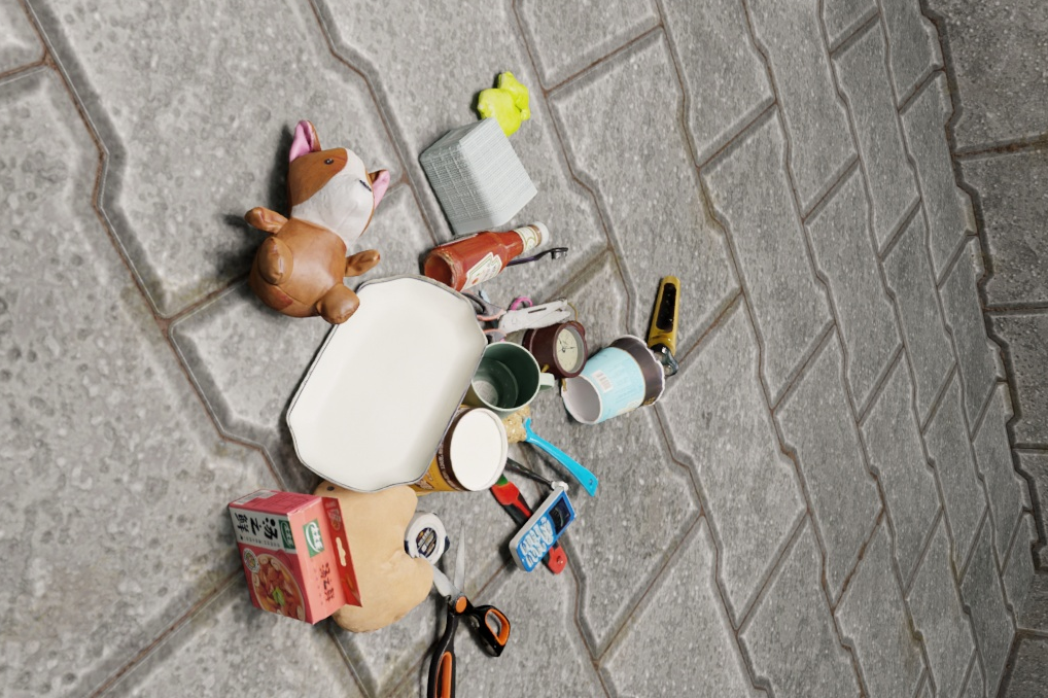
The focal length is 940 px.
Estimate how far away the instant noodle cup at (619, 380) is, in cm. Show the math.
Edges: (562, 399), (661, 361)
True size: about 15.0 cm
Apparent size = sqrt((661 - 562)^2 + (399 - 361)^2) = 106 px
Distance = focal length * true size / apparent size = 940 * 15.0 / 106 = 133.0 cm
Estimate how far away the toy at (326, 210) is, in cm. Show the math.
Edges: (361, 158), (273, 309)
True size: about 17.9 cm
Apparent size = sqrt((361 - 273)^2 + (309 - 158)^2) = 175 px
Distance = focal length * true size / apparent size = 940 * 17.9 / 175 = 96.1 cm
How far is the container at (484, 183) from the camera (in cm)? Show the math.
Edges: (455, 128), (501, 226)
True size: about 13.2 cm
Apparent size = sqrt((501 - 455)^2 + (226 - 128)^2) = 108 px
Distance = focal length * true size / apparent size = 940 * 13.2 / 108 = 114.9 cm
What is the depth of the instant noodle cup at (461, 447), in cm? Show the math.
Edges: (480, 407), (423, 494)
True size: about 11.8 cm
Apparent size = sqrt((480 - 423)^2 + (494 - 407)^2) = 104 px
Distance = focal length * true size / apparent size = 940 * 11.8 / 104 = 106.7 cm
